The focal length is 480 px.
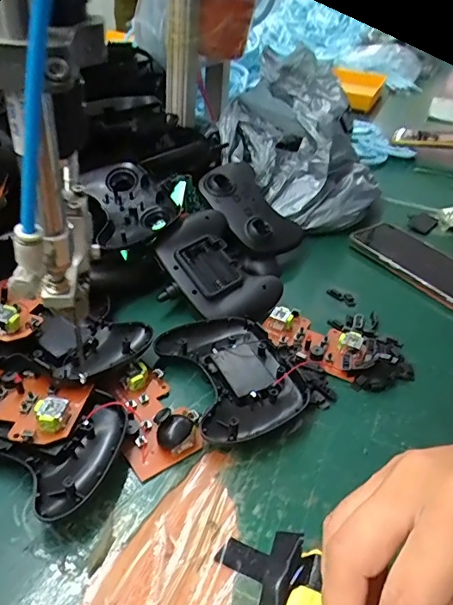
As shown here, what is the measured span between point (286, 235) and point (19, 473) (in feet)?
1.112

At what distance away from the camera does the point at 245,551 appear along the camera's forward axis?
282 mm

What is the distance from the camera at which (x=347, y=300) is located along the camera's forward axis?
47.9 cm

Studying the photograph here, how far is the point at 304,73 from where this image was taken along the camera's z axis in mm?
620

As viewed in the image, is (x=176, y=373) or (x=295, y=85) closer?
(x=176, y=373)

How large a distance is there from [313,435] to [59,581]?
18.6 centimetres

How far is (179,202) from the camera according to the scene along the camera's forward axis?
493mm

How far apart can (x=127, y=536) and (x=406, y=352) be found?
0.898ft

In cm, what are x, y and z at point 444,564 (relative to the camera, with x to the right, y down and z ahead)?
(7.5, 9.0, 16.5)

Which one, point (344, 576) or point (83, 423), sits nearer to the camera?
point (344, 576)

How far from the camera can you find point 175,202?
19.51 inches

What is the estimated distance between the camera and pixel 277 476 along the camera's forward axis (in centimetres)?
32.2

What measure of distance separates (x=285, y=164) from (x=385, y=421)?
0.355 meters

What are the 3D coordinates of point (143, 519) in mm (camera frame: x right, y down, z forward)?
(-50, 131, 292)

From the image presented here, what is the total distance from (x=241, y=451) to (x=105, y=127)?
0.367m

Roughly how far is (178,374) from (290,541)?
0.154m

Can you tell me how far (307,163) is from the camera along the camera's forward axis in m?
0.568

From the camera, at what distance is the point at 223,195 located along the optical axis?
0.502 metres

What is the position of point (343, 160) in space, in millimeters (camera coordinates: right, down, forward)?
(146, -177, 604)

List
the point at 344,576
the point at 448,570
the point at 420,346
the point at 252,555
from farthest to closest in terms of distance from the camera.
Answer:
the point at 420,346
the point at 252,555
the point at 344,576
the point at 448,570

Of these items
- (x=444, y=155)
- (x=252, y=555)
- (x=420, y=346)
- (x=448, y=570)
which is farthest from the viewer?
(x=444, y=155)

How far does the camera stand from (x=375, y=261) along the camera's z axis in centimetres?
54.2

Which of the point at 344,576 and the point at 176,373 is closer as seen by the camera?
the point at 344,576
